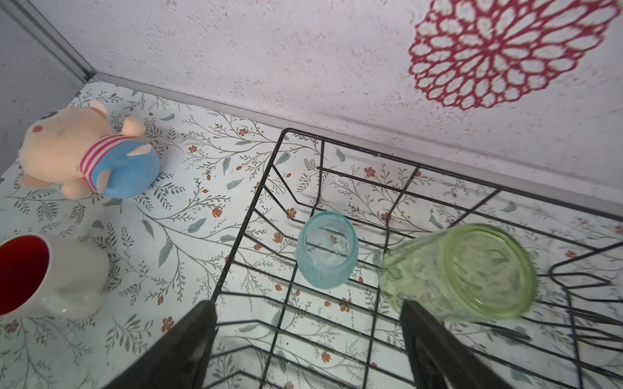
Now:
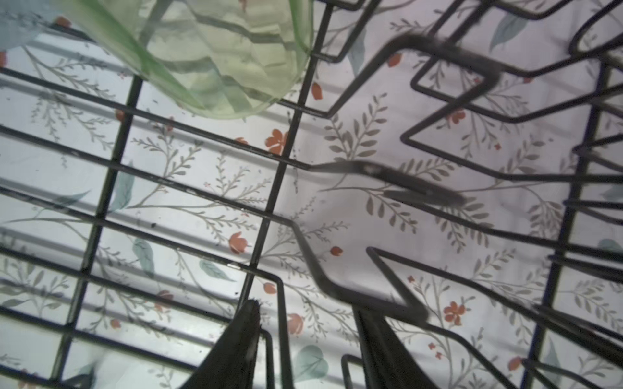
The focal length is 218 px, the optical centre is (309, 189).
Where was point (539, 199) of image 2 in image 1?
[474, 342]
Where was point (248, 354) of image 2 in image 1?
on the gripper
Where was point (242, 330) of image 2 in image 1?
on the gripper
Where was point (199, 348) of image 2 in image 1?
out of view
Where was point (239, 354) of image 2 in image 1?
on the gripper
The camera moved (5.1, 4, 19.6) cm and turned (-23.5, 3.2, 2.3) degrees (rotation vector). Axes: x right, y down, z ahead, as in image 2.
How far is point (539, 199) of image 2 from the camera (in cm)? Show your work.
In image 1: (474, 342)
Lens distortion: small, but non-square pixels can throw off triangulation
Estimated depth ≈ 13.4 cm
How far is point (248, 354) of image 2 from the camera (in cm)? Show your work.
In image 1: it moves with the camera, so can't triangulate
Estimated depth ≈ 8.0 cm
